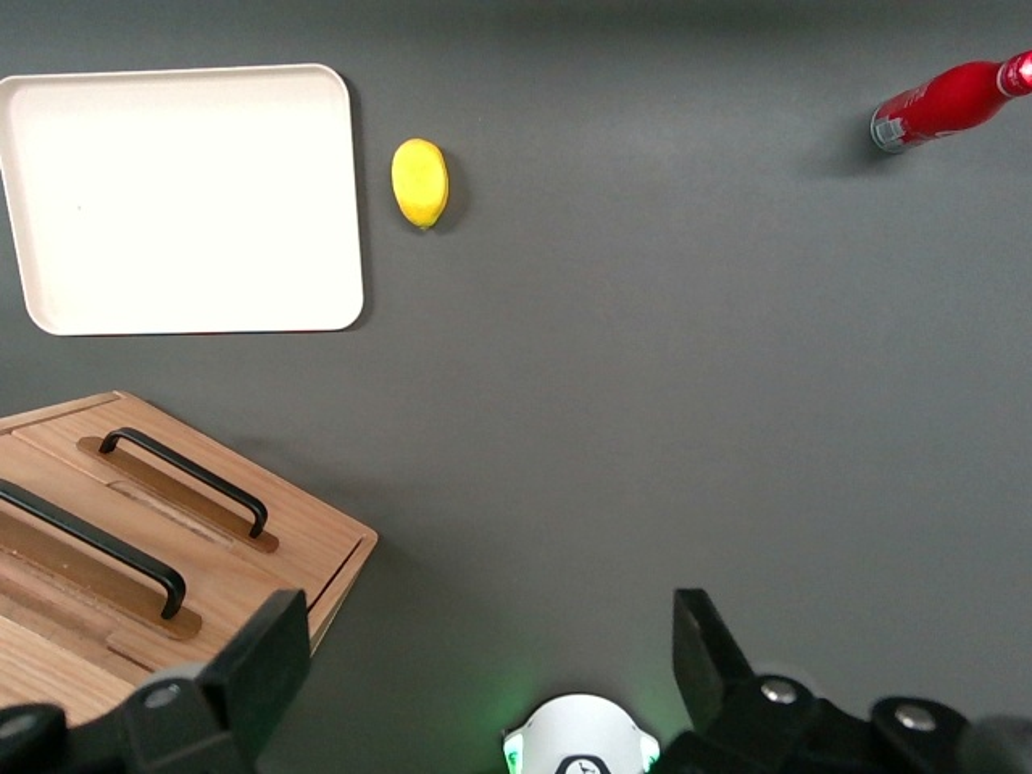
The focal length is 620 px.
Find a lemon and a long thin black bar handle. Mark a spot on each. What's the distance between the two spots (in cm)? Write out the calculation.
Lemon: pixel (416, 168), depth ≈ 60.8 cm
Long thin black bar handle: pixel (12, 492), depth ≈ 43.9 cm
Gap across the image ≈ 39.0 cm
Depth gap = 60.8 - 43.9 = 16.9 cm
Total distance = √(gap across the image² + depth gap²) = √(39.0² + 16.9²) = 42.5 cm
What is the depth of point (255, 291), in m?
0.675
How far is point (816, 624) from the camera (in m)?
0.735
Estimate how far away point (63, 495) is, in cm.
50.8
